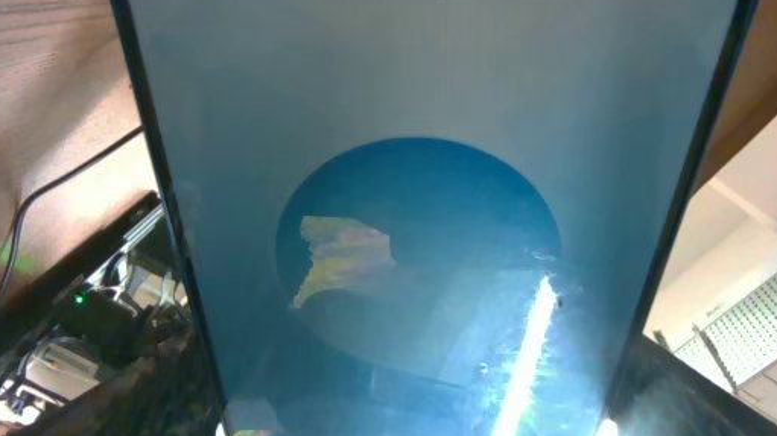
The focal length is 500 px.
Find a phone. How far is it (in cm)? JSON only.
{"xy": [431, 79], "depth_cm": 6.4}
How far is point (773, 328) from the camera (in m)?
2.559
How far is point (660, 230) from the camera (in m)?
0.074
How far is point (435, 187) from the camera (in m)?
0.071
